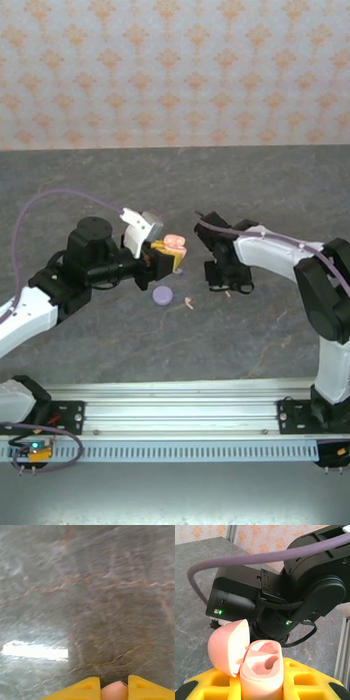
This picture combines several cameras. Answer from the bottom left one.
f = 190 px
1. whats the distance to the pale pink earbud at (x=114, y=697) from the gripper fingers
~0.3 in
